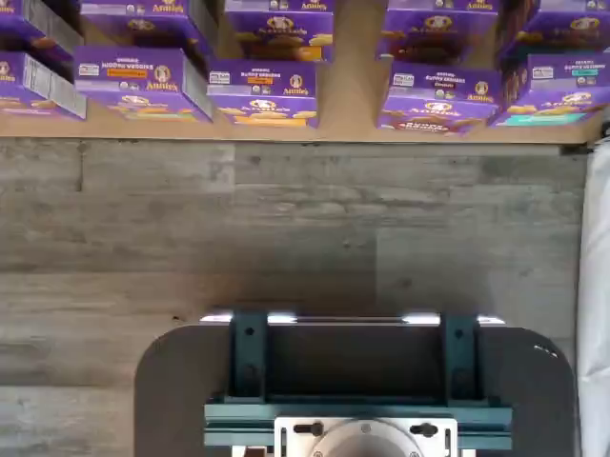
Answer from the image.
<question>how far the spot at pixel column 526, row 141 from the spot at pixel column 157, row 431
Report lengths in cm.</question>
<answer>70.3 cm</answer>
<question>how far the spot at pixel column 395, row 269 from the spot at pixel column 299, row 299
Report lengths in cm.</question>
<answer>17.3 cm</answer>
<question>how far the spot at pixel column 345, row 251 from the spot at pixel column 64, row 410
Report lengths in cm.</question>
<answer>56.6 cm</answer>
<question>How far back from the lens is the spot at pixel column 130, row 181 in cm?</question>
<answer>100.8 cm</answer>
<question>quick q: the spot at pixel column 395, row 269 farther from cam than the spot at pixel column 157, row 431? Answer yes or no.</question>
<answer>Yes</answer>
<question>distance camera the spot at pixel column 299, row 299
Report lengths in cm.</question>
<answer>100.0 cm</answer>
<question>The spot at pixel column 64, row 410 — depth in cm?</question>
<answer>101.4 cm</answer>
<question>Tell me how far into the scene the spot at pixel column 526, row 141 sits, measured from the camera. Report lengths in cm.</question>
<answer>93.7 cm</answer>
